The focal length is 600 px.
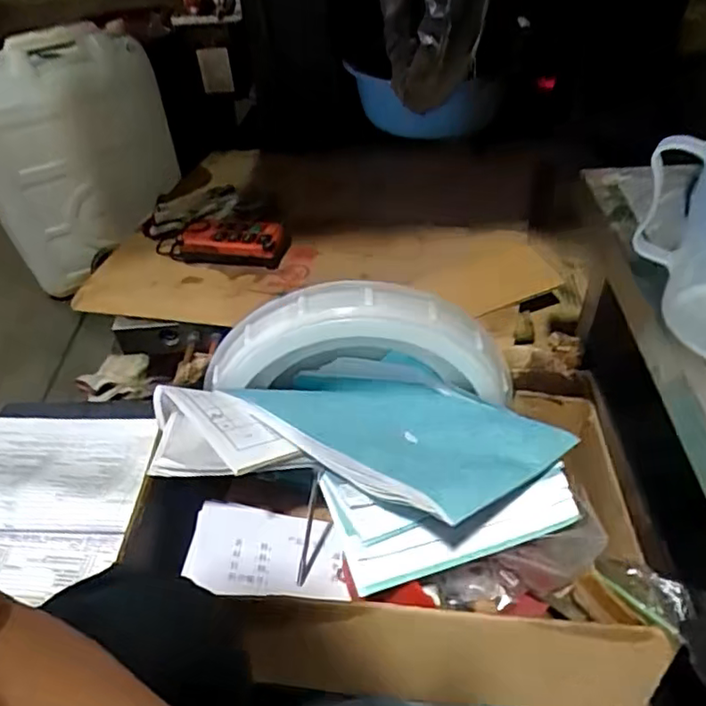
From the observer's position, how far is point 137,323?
2.967 feet

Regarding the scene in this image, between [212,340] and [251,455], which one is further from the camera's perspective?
[212,340]

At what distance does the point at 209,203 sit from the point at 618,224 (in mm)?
755

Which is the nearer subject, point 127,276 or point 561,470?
point 561,470

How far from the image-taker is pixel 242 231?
3.095 feet

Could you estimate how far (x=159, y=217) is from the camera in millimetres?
1047

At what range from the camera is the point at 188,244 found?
37.30 inches

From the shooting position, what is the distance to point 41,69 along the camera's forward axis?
42.26 inches

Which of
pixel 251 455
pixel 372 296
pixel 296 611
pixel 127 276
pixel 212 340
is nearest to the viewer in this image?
pixel 296 611

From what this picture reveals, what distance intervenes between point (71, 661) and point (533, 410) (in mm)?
477

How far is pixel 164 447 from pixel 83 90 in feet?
2.719

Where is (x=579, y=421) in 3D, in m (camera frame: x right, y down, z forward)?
(0.227, 0.068, 0.601)

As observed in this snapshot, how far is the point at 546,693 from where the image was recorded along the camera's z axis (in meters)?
0.479

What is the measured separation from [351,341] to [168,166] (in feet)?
2.631

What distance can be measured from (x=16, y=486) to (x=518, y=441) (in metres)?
0.549

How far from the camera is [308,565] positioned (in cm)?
59.0

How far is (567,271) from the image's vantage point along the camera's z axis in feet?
2.960

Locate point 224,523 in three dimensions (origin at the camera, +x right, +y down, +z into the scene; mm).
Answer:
(-129, 172, 603)

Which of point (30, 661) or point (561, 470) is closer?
point (30, 661)

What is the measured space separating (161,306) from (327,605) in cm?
59.7

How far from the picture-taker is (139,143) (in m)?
1.175

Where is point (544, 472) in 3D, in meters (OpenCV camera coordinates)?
(0.165, 0.103, 0.518)

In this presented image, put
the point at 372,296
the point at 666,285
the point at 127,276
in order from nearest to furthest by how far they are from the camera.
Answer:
the point at 666,285, the point at 372,296, the point at 127,276
